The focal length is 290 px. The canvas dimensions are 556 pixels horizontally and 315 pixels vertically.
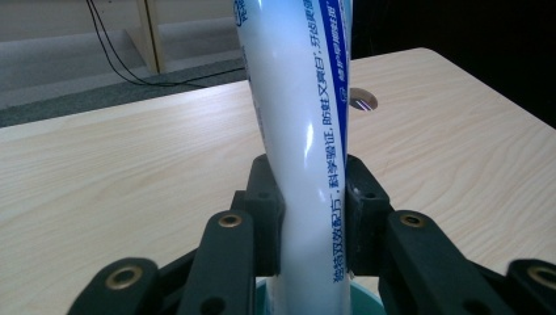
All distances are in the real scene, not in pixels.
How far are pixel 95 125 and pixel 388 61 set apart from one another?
1.417ft

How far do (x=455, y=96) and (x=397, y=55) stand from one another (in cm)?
11.9

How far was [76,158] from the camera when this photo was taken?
0.257 meters

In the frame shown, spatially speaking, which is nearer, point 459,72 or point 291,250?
point 291,250

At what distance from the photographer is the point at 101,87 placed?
4.161 ft

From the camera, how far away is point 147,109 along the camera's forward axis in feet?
1.020

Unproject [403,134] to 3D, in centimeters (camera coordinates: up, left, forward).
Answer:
(2.9, -15.5, 35.2)

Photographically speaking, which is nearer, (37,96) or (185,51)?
(37,96)

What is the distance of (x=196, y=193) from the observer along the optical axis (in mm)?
253

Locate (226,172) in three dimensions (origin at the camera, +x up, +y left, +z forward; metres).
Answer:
(-0.014, 0.050, 0.273)

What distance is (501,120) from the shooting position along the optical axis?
1.342 ft

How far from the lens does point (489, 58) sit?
2.384 ft

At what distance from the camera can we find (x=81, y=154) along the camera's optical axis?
0.260 meters

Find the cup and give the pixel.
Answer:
(363, 302)

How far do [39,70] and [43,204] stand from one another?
4.696ft

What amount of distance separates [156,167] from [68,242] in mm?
88

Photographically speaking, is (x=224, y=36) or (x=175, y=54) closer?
(x=175, y=54)

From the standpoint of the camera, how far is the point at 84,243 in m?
0.211
